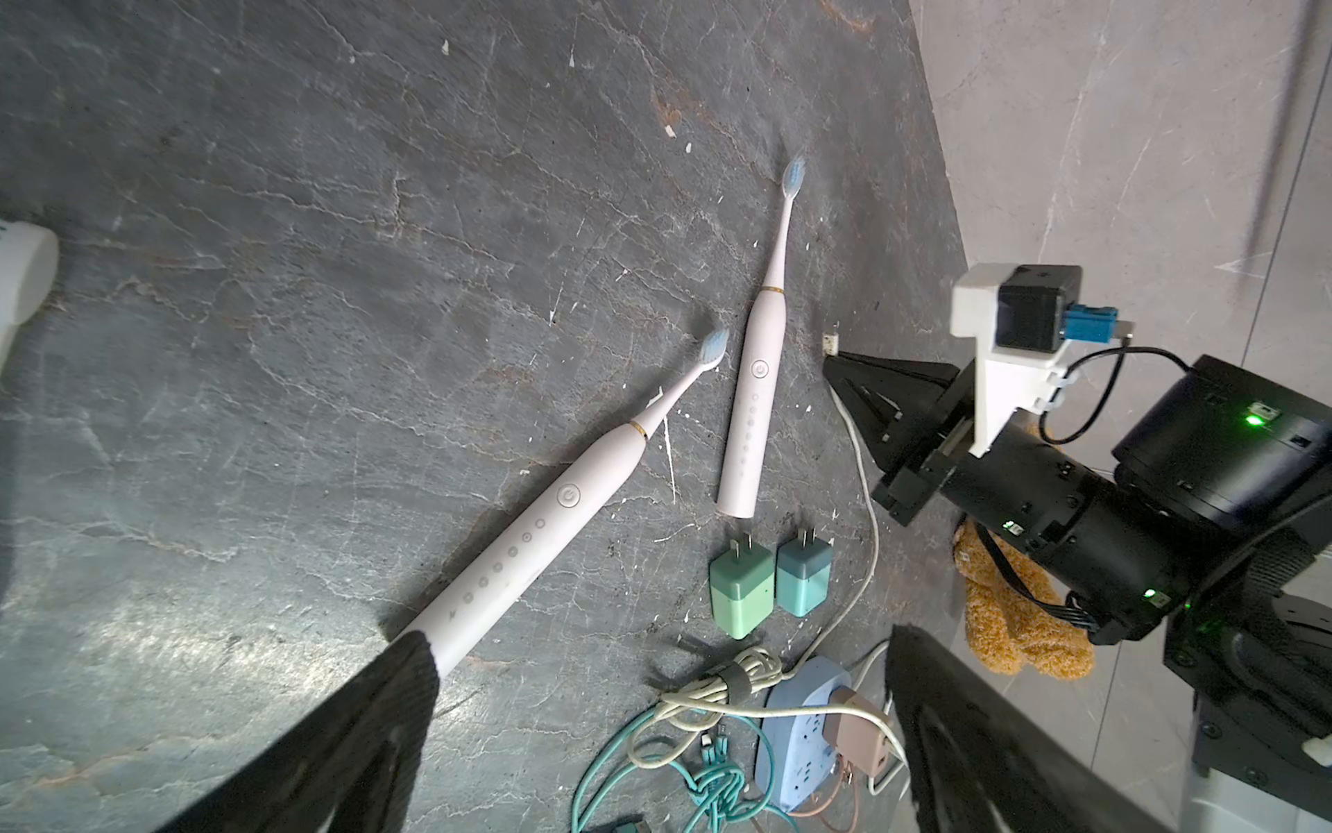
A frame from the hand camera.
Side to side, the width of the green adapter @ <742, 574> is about 45 millimetres.
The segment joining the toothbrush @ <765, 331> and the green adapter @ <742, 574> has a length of 146 millimetres.
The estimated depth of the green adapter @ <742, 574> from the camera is 301 millimetres.
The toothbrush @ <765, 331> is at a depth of 291 millimetres.
